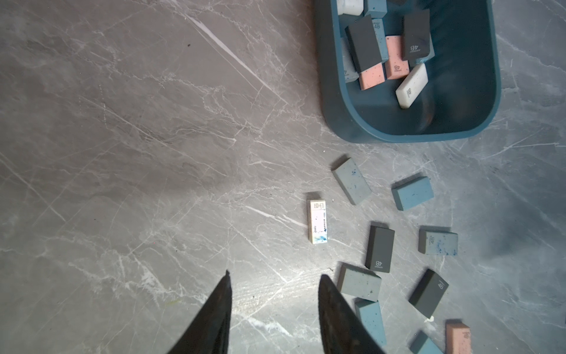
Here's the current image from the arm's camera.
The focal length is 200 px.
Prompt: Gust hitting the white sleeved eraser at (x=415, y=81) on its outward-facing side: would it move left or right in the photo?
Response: left

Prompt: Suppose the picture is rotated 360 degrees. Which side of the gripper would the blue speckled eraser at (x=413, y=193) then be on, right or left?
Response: right

